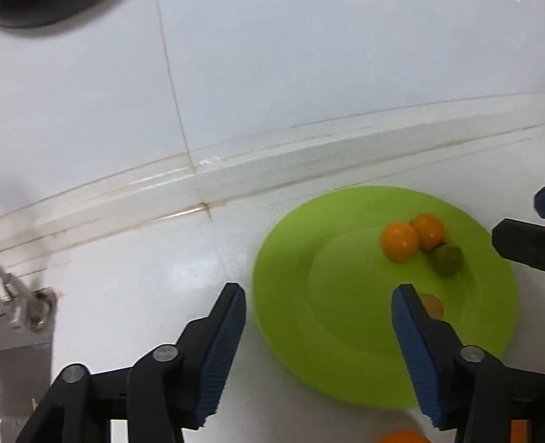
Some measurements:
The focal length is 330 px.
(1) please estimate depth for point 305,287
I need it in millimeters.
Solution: 260
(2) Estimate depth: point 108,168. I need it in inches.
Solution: 12.3
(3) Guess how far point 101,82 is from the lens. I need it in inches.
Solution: 10.0
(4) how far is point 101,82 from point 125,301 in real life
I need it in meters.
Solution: 0.198
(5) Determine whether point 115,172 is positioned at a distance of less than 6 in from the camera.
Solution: no
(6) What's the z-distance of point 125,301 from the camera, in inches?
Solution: 10.9
